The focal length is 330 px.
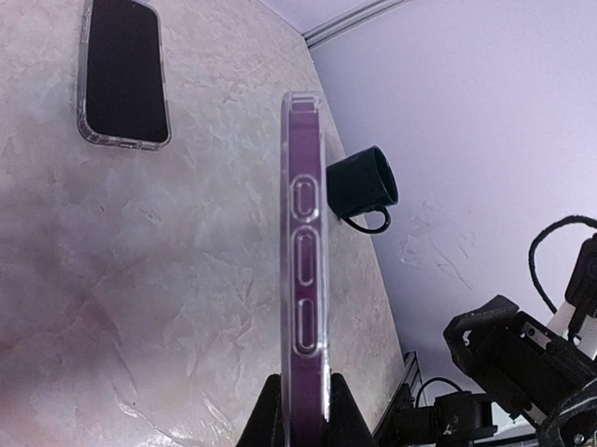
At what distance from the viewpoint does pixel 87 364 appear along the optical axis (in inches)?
5.53

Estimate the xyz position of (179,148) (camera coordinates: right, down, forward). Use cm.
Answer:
(-9.7, -6.1, 25.1)

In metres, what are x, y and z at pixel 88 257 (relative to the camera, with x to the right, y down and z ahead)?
(-0.121, 0.019, 0.162)

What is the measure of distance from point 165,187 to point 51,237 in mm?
97

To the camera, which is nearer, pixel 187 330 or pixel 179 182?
pixel 187 330

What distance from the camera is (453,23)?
21.28 inches

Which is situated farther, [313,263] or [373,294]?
[373,294]

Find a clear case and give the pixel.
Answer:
(287,233)

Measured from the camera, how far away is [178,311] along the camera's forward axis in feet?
0.677

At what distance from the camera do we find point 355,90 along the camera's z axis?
2.160ft

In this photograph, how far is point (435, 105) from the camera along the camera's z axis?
580 mm

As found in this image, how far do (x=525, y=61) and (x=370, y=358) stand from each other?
60.9 centimetres

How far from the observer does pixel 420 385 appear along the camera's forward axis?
60.9 centimetres

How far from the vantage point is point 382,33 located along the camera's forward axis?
619 millimetres

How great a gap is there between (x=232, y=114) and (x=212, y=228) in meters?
0.139

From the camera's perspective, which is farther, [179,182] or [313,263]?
[179,182]

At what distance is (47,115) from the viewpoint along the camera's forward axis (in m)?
0.154

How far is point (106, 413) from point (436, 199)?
607 mm
